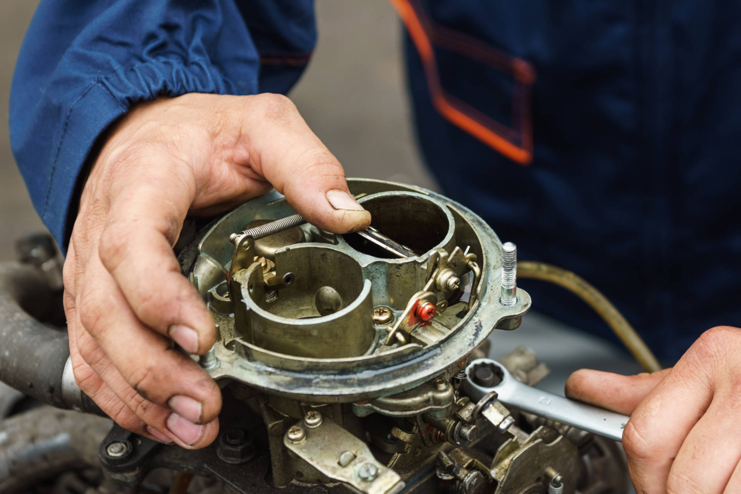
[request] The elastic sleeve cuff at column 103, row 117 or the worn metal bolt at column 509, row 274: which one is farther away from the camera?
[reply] The elastic sleeve cuff
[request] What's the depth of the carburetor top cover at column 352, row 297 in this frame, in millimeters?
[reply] About 533 millimeters
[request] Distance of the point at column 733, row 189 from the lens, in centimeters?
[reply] About 82 centimeters
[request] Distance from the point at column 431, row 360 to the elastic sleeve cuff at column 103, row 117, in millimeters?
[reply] About 236 millimeters
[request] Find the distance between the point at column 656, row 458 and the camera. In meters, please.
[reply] About 0.54 meters
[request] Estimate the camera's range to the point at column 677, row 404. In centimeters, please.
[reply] About 54 centimeters
